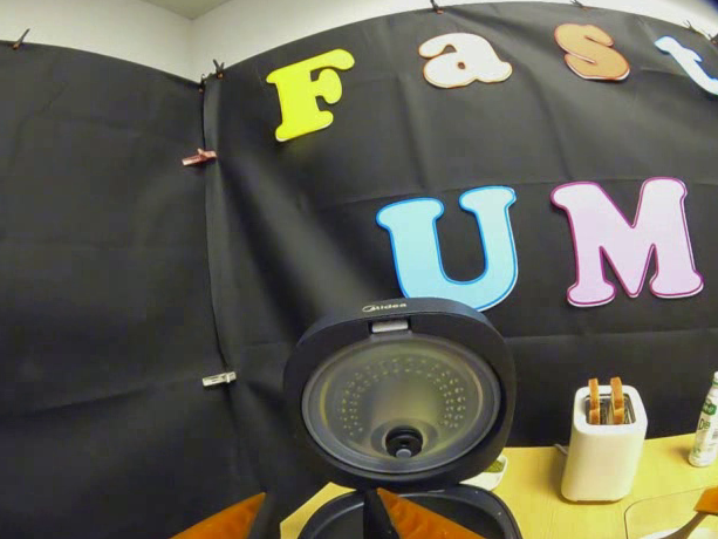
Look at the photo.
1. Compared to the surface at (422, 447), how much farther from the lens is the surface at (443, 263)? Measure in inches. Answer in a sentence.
My estimate is 18.6 inches.
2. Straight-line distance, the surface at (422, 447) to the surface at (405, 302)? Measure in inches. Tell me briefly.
About 8.0 inches, straight-line.
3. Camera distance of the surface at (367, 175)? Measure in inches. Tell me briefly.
Estimated at 36.9 inches.
